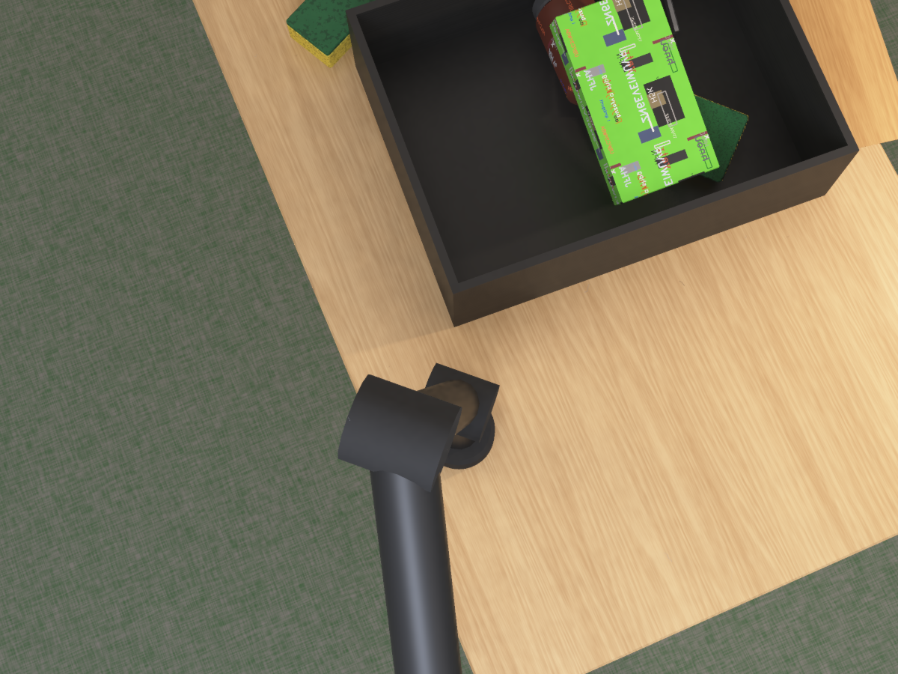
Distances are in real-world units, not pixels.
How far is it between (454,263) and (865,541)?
0.48m

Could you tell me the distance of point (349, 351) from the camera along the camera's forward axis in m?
1.29

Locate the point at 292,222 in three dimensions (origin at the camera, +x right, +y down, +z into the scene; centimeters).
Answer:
(-15.8, -11.6, 132.6)

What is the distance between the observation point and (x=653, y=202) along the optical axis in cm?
132.3

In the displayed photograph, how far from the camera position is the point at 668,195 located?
132.5 cm

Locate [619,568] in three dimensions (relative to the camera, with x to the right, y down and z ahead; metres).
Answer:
(0.161, 0.219, 1.239)

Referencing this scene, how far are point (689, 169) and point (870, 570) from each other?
0.88 metres

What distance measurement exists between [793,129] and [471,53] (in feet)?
1.11

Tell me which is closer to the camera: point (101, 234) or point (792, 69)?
point (792, 69)

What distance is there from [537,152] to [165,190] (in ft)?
2.79

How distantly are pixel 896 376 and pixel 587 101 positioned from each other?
40.7 centimetres

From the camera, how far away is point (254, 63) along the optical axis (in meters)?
1.37

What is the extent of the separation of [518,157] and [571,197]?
6.8cm

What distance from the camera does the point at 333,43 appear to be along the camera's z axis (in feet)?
4.38

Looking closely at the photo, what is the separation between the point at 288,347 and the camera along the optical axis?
1.94 meters

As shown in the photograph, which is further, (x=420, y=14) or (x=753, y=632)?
(x=753, y=632)

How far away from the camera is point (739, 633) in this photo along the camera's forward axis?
183.6cm

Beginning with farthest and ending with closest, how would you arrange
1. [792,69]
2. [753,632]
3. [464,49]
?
1. [753,632]
2. [464,49]
3. [792,69]

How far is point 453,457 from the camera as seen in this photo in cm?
123.1

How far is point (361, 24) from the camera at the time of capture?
1.27 meters

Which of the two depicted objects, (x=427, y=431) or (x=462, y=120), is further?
(x=462, y=120)

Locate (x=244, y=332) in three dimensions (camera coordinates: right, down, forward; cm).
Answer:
(-30.5, -0.7, 195.0)

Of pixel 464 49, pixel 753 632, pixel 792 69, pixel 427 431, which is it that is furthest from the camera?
pixel 753 632
